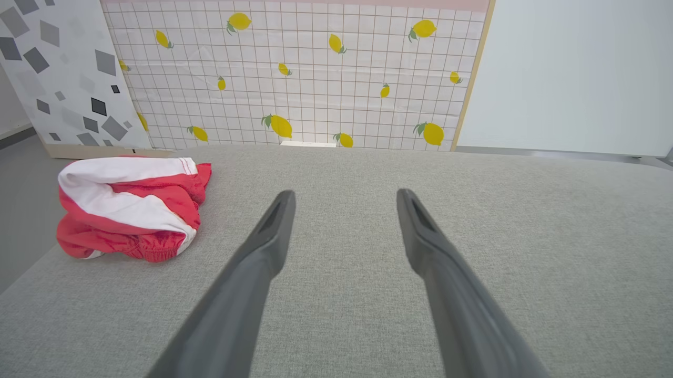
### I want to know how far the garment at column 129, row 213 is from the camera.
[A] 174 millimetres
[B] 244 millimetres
B

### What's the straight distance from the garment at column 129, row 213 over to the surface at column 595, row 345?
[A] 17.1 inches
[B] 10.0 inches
A

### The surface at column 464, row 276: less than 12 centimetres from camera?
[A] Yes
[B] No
A

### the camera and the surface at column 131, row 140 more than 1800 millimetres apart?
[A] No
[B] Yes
A

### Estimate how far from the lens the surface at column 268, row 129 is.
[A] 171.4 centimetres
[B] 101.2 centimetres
B

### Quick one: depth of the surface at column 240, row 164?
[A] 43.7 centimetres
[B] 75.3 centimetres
A

